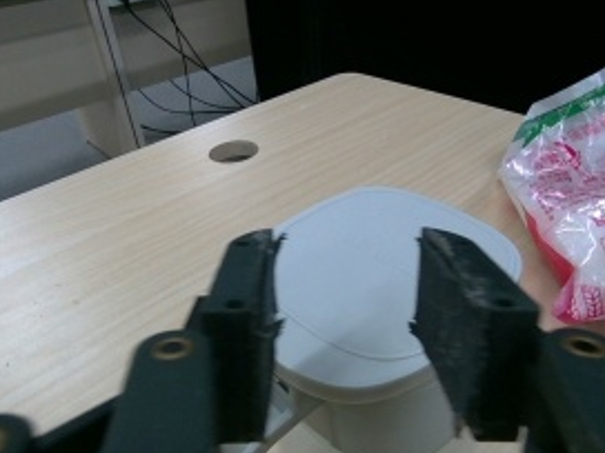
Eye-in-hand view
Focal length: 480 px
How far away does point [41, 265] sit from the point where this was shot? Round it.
0.35 metres

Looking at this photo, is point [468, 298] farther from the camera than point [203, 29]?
no

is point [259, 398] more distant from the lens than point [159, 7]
no

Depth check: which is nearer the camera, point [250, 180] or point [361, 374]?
point [361, 374]

